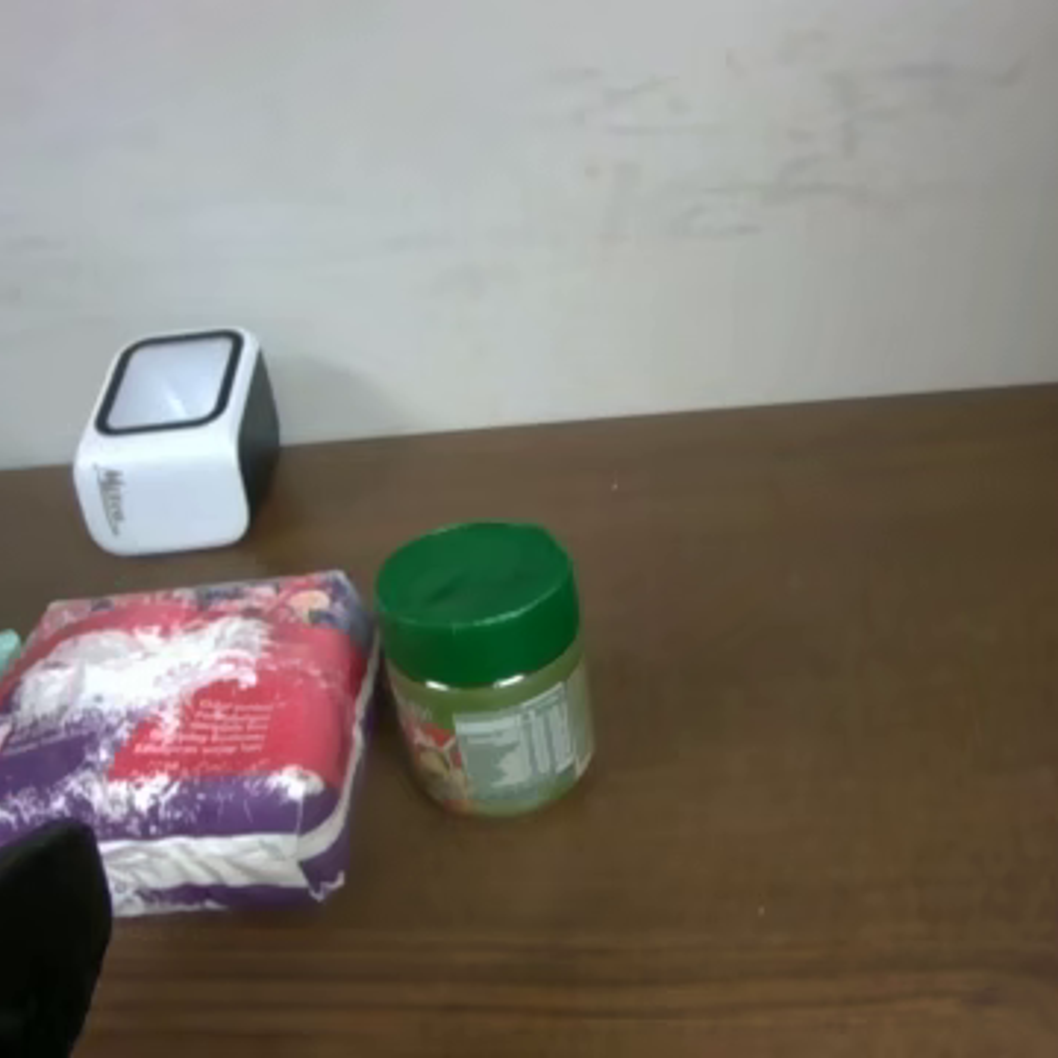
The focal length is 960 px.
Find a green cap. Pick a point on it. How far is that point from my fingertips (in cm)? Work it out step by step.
Where the fingertips would meet: pixel (574, 876), depth ≈ 9.5 cm
Green cap: pixel (477, 592), depth ≈ 30.4 cm
Forward = object depth − fingertip depth = 30.4 − 9.5 = 20.9 cm
Right of the fingertips ≈ -3.1 cm
Down from the fingertips ≈ -1.4 cm
Straight-line distance = √(forward² + right² + down²) = √(20.9² + (-3.1)² + (-1.4)²) = 21.2 cm
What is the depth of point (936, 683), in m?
0.37
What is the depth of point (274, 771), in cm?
28.5
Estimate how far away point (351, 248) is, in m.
0.58
